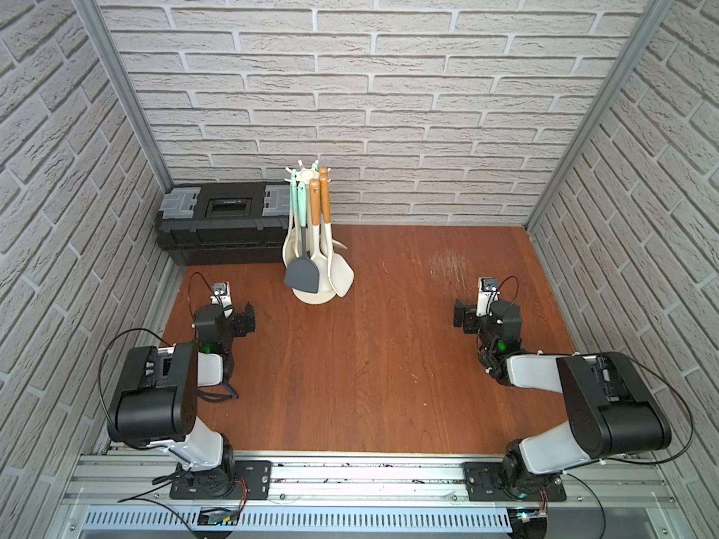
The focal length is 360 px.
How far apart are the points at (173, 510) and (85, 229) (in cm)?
60.4
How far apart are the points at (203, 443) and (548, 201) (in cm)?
115.7
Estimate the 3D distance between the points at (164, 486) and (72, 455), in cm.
30.4
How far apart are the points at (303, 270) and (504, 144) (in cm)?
68.4
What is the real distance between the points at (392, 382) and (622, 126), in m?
0.831
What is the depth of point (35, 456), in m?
0.662
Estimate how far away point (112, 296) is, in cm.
88.1
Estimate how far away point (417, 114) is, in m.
0.970
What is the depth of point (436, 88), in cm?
91.6
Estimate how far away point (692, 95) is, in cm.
69.3
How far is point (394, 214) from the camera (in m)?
1.242
